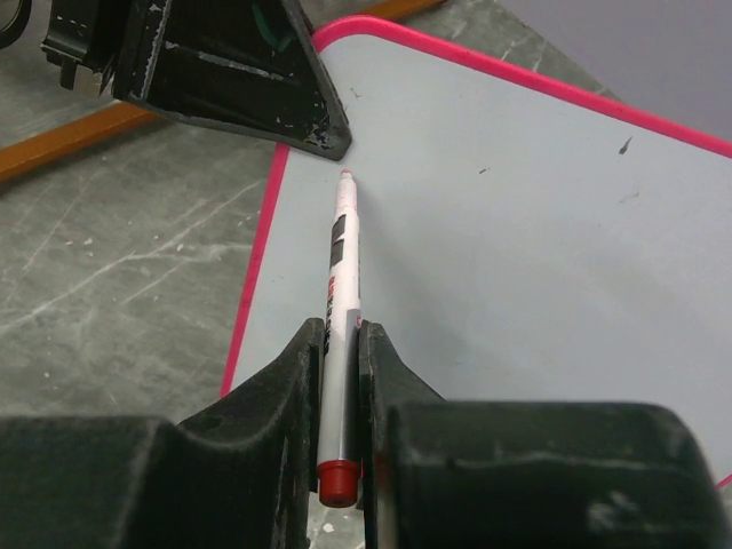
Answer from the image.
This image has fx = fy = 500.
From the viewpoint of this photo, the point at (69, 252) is 37.8 cm away.
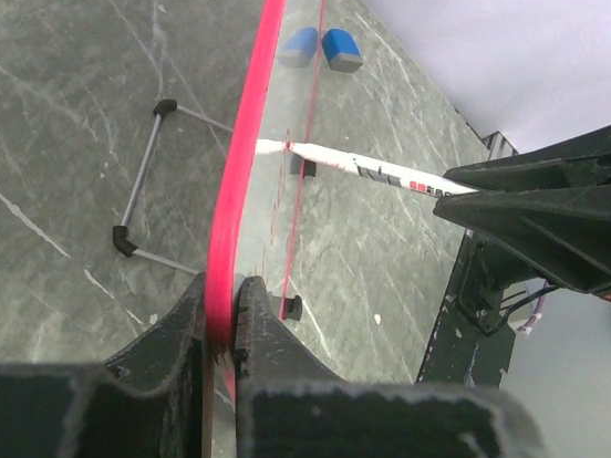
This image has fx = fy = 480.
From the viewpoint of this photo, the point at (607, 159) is 21.0 cm away.
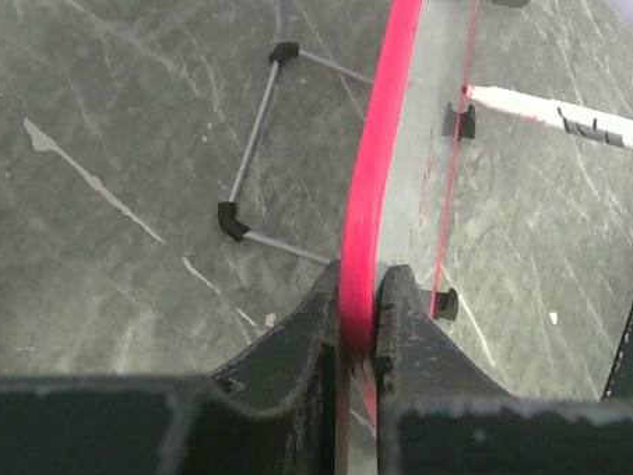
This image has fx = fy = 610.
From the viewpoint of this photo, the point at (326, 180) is 42.2 cm away.
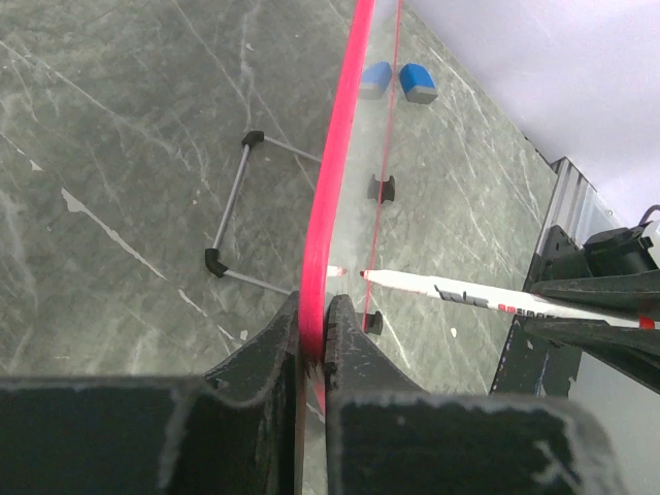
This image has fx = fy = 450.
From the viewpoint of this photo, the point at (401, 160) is 55.2 cm away.
